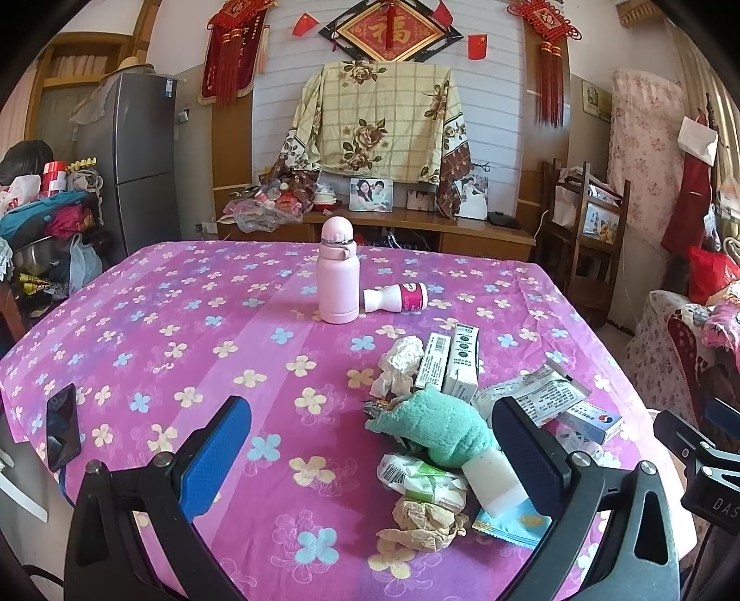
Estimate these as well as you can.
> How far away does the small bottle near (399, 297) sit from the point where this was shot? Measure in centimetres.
47.9 centimetres
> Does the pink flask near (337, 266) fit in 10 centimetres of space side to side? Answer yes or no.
yes
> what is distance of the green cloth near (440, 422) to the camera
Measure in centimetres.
22.0 centimetres
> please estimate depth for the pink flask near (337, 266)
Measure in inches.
16.4 inches
